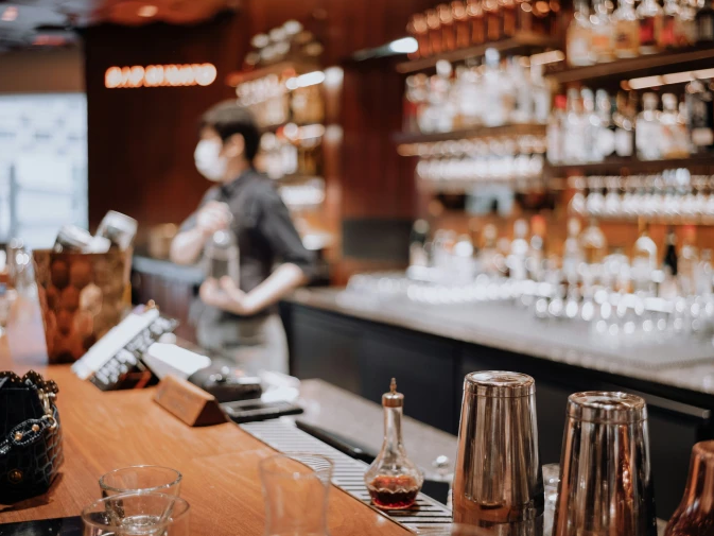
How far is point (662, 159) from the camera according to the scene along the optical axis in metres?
3.20

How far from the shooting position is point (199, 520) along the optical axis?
101cm

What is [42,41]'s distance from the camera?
358 inches

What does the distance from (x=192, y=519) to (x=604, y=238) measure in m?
3.41

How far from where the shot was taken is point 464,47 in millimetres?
4288

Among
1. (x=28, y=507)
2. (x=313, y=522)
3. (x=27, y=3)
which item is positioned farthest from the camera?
(x=27, y=3)

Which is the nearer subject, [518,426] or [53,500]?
[518,426]

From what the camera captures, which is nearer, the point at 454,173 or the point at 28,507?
the point at 28,507

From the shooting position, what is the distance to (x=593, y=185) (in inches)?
158

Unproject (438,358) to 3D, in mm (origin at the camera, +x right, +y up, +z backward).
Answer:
(369, -407, -3521)

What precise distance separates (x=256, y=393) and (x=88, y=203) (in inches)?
258

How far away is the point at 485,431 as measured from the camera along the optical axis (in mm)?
909

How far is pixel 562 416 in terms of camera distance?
113 inches

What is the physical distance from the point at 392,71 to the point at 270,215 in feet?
8.96

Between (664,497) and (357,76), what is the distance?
400 cm

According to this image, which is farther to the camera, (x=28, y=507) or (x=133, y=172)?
(x=133, y=172)

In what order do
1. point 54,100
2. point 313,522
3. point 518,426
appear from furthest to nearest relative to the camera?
point 54,100 > point 518,426 > point 313,522

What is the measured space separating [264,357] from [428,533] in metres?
2.32

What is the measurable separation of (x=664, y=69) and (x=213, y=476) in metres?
2.87

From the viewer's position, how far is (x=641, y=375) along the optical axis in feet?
8.51

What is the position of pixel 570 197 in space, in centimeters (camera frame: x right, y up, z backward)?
(115, 38, -422)

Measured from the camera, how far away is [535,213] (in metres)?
4.44

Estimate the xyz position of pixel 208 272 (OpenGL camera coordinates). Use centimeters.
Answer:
(-54, -2, -281)
